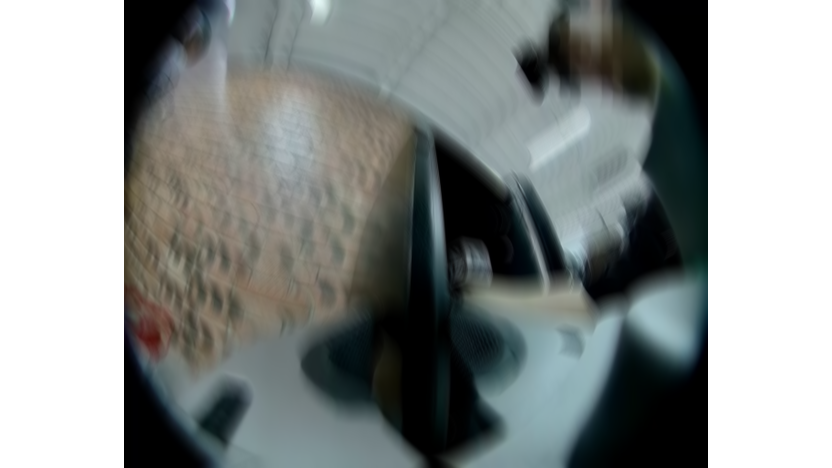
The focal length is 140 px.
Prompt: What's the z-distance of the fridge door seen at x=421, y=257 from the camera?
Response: It's roughly 0.106 metres from the lens.

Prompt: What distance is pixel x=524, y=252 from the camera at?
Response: Its depth is about 0.295 metres.

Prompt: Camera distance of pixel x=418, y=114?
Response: 1.427 metres.

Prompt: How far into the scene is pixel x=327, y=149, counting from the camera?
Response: 0.476 metres, roughly.

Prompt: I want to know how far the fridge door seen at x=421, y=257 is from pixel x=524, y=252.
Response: Roughly 0.330 metres.

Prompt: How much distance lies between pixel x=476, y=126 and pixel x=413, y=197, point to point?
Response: It's about 2.157 metres.

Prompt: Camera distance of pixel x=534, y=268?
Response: That's 0.264 metres.

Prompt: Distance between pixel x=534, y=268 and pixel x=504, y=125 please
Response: I get 2.087 metres.

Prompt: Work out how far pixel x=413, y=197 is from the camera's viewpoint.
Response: It's 0.122 metres away.

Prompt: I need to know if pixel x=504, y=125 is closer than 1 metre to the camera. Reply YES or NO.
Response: NO

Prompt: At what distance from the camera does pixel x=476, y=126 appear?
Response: Roughly 1.529 metres from the viewpoint.

